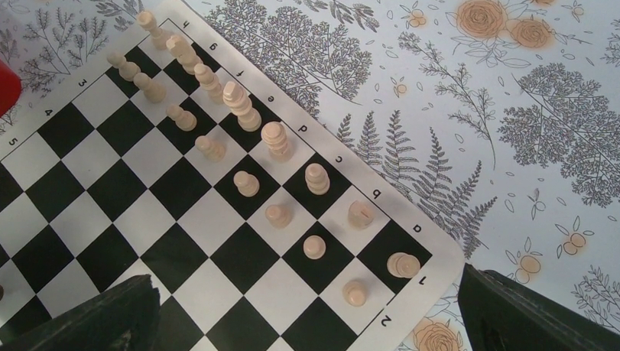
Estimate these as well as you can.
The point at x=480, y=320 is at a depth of 9.2 cm.
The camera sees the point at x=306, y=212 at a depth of 24.1 cm.
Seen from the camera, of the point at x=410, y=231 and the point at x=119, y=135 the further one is the point at x=119, y=135.
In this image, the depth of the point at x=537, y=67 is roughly 25.7 cm.
